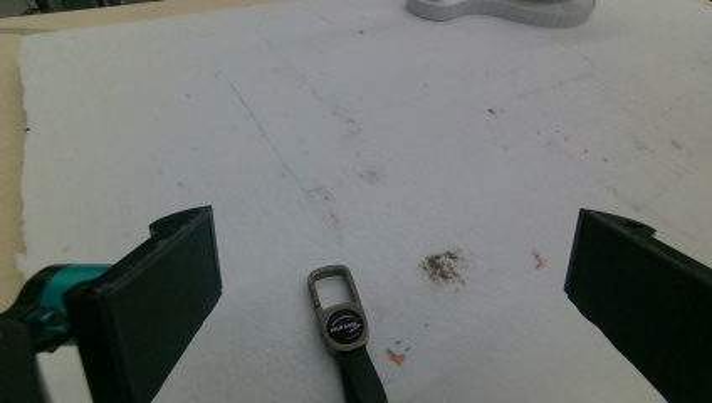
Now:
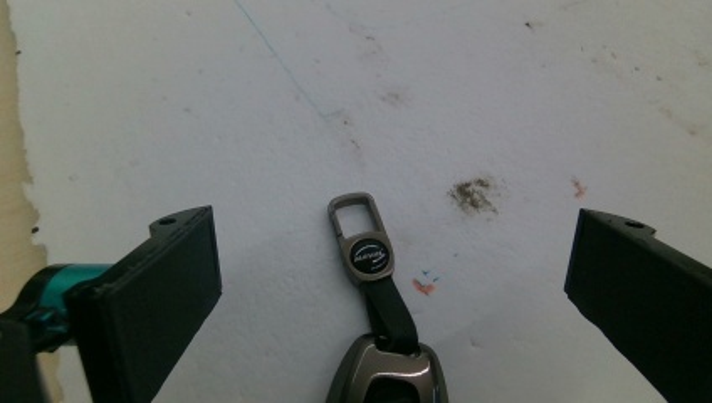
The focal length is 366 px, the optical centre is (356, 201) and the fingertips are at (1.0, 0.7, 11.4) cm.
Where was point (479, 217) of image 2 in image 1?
[448, 288]
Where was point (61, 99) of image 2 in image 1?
[62, 173]
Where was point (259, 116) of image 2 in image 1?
[247, 191]
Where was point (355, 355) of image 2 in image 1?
out of view
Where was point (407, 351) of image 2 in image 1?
out of view
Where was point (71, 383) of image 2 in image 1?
out of view
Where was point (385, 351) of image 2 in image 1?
out of view
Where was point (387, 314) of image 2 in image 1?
[360, 384]
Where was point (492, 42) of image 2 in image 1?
[460, 126]
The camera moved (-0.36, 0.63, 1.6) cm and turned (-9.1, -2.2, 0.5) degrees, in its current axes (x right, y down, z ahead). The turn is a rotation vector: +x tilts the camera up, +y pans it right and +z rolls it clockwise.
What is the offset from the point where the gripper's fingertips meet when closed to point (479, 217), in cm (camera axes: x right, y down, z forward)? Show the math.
Same point in image 1: (448, 288)
Lens distortion: small
With the camera's turn undone = (448, 288) rotated by (9.1, 2.2, -0.5) degrees = (461, 228)
Parallax in x = 461 - 479 = -18 px
Pixels from centre = 461 - 356 = 105 px
Depth = (focal length * move right - pixels from centre * move ahead) / parallax = (366 * (-0.36) - 105 * 1.6) / (-18) = (-131.76 - 168) / (-18) = -299.76 / (-18) = 16.7 cm
Right of the camera = (x - centre x) * depth / focal length = (479 - 356) * 16.7 / 366 = 5.6 cm
Down from the camera = (y - centre y) * depth / focal length = (217 - 201) * 16.7 / 366 = 0.7 cm
Offset = (right, down, depth) - fingertips = (5.6, 0.7, 16.7) - (1.0, 0.7, 11.4) = (4.6, 0.0, 5.3) cm
Is that point where the fingertips would close? no
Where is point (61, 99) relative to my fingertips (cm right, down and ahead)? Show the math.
Same point in image 1: (62, 173)
Lens distortion: small
With the camera's turn undone = (62, 173) rotated by (9.1, 2.2, -0.5) degrees = (77, 118)
Parallax in y = 118 - 99 = 19 px
Pixels from centre = 118 - 201 = -83 px
Depth = (focal length * move down - pixels from centre * move ahead) / parallax = (366 * 0.63 - (-83) * 1.6) / 19 = (230.58 - (-132.8)) / 19 = 363.38 / 19 = 19.1 cm
Right of the camera ≈ -15.6 cm
Down from the camera ≈ -5.4 cm
Offset = (right, down, depth) - fingertips = (-15.6, -5.4, 19.1) - (1.0, 0.7, 11.4) = (-16.6, -6.1, 7.7) cm
Is that point where the fingertips would close? no
